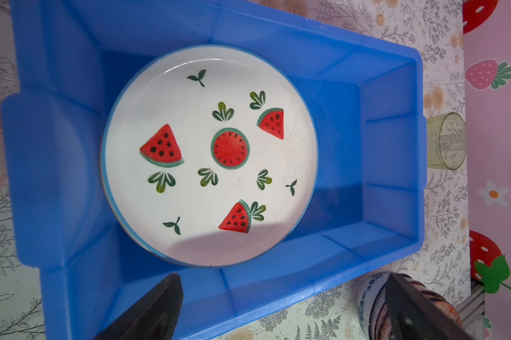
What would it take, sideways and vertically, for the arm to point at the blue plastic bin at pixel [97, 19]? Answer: Left by 136 millimetres and up by 108 millimetres
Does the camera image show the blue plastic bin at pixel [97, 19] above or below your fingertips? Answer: Above
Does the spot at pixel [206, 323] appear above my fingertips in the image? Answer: No
